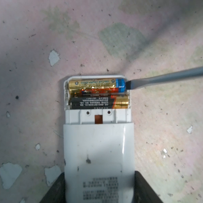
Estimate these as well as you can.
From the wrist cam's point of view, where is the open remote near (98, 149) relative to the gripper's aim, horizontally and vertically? 0.000 m right and 0.028 m up to line up with the open remote near (98, 149).
